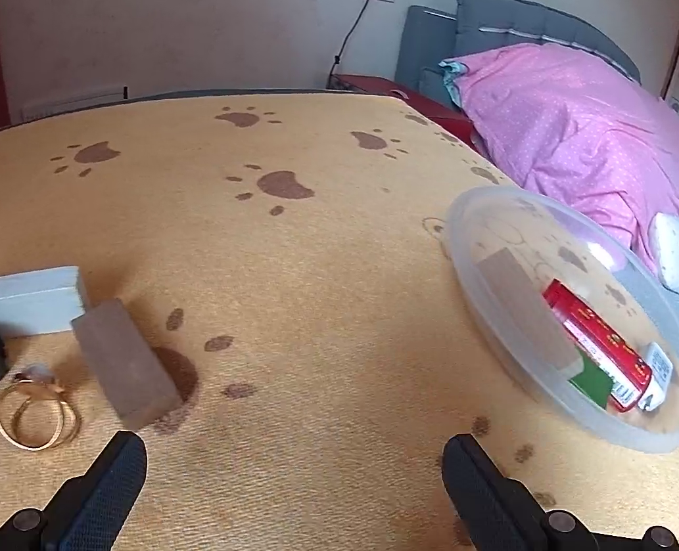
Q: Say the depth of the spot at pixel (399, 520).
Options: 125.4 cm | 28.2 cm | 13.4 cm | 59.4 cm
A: 13.4 cm
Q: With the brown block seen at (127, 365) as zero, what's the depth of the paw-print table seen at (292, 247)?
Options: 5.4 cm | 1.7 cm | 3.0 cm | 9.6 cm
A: 9.6 cm
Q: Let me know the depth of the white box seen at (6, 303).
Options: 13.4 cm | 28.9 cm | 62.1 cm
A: 13.4 cm
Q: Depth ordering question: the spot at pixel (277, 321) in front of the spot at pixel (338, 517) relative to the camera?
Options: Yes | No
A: No
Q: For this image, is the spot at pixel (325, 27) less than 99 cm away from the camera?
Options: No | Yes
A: No
